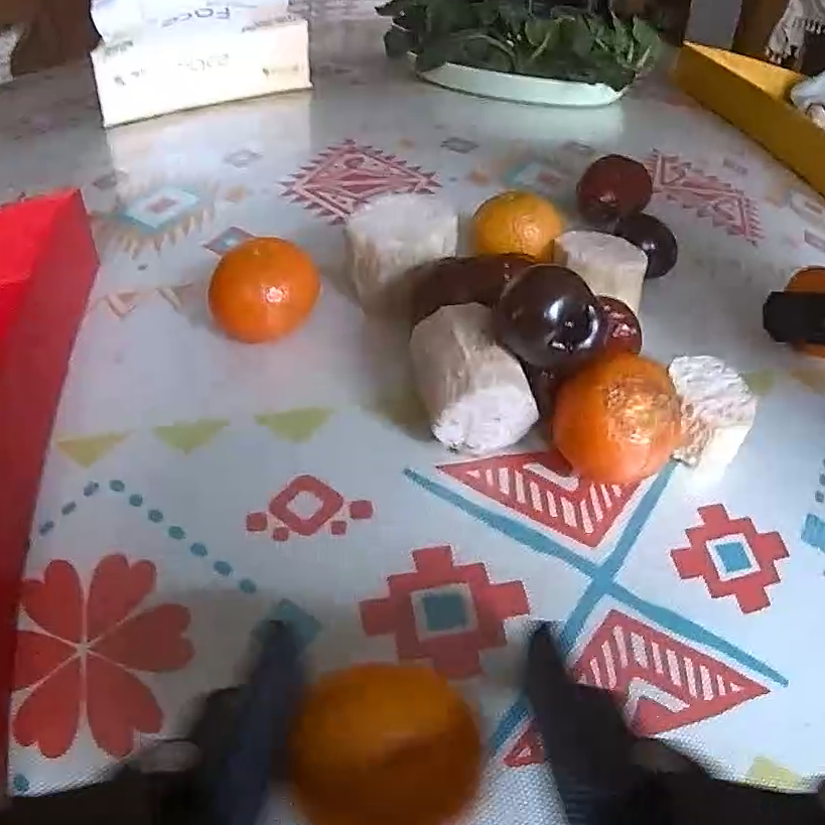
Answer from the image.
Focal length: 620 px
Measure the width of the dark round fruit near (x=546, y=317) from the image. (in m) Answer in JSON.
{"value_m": 0.024}
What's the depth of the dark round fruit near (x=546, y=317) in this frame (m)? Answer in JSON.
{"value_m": 0.137}
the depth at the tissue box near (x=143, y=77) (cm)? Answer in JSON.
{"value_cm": 29.6}
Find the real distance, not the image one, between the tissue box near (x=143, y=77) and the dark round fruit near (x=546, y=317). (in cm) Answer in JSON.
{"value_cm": 32.7}
